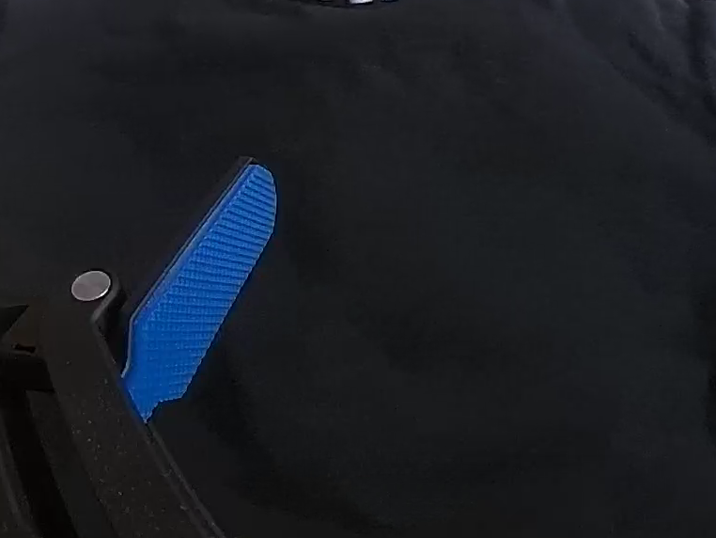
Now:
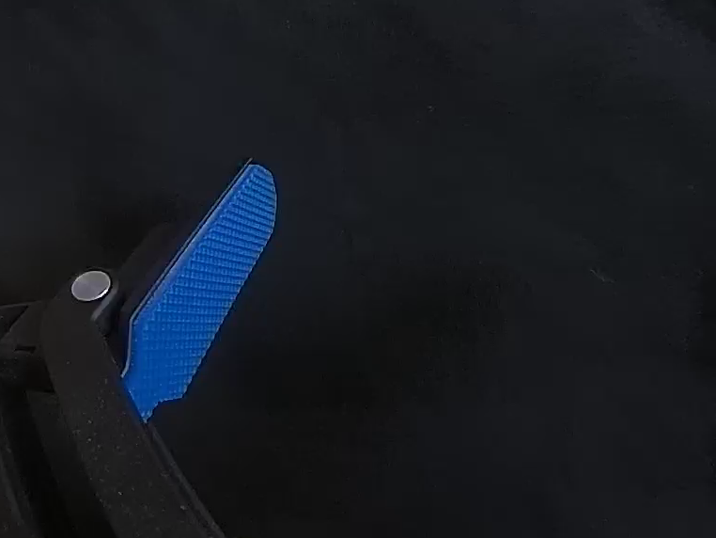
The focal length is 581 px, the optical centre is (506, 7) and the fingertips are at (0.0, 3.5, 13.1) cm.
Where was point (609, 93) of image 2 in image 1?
[641, 170]
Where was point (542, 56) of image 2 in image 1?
[600, 144]
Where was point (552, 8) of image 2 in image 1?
[606, 113]
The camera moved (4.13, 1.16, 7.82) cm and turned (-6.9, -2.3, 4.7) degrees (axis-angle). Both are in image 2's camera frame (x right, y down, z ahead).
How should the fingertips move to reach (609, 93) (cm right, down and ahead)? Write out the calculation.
Same point in image 1: (641, 170)
Lens distortion: too large to triangulate
Depth ≈ 15.4 cm
Right of the camera = (x − centre x) × depth / focal length = (609 − 506) × 15.4 / 581 = 2.7 cm
Down from the camera = (y − centre y) × depth / focal length = (93 − 7) × 15.4 / 581 = 2.3 cm
Offset = (right, down, depth) − fingertips = (2.7, 2.3, 15.4) − (0.0, 3.5, 13.1) = (2.7, -1.2, 2.3) cm
Is that point where the fingertips would close? no
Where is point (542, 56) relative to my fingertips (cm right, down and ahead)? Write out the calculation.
Same point in image 1: (600, 144)
Lens distortion: small
Corrected for the turn = (600, 144) rotated by (6.9, 2.3, -4.7) degrees = (630, 64)
Shift in x = 630 − 542 = 88 px
Pixels from centre = 630 − 506 = 124 px
Depth = (focal length × move right − pixels from centre × move ahead) / shift = (581 × 4.13 − 124 × 7.82) / 88 = (2399.53 − 969.68) / 88 = 1429.85 / 88 = 16.2 cm
Right of the camera = (x − centre x) × depth / focal length = (542 − 506) × 16.2 / 581 = 1.0 cm
Down from the camera = (y − centre y) × depth / focal length = (56 − 7) × 16.2 / 581 = 1.4 cm
Offset = (right, down, depth) − fingertips = (1.0, 1.4, 16.2) − (0.0, 3.5, 13.1) = (1.0, -2.1, 3.1) cm
Is that point where the fingertips would close? no
